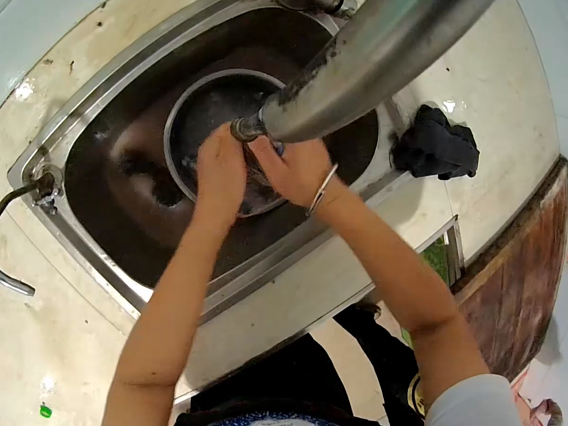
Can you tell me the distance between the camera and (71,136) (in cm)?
30.2

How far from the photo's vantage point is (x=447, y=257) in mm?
605

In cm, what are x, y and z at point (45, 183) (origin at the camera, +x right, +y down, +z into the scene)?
(-31.6, -5.4, 29.6)

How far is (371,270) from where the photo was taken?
0.308m

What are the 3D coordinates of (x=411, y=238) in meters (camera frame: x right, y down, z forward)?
(0.230, 0.037, 0.489)

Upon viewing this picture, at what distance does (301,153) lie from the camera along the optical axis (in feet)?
0.935

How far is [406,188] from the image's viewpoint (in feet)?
1.444

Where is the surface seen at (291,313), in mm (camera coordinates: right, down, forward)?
(15, 162, 456)

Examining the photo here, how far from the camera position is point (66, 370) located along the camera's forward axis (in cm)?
37.2

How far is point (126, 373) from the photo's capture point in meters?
0.229

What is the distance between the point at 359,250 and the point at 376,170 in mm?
173

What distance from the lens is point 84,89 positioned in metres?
0.276

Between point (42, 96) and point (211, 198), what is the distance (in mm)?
279

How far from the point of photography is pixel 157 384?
0.235m

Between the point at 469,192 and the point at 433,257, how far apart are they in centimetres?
23.3

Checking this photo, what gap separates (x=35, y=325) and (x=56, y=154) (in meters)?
0.301
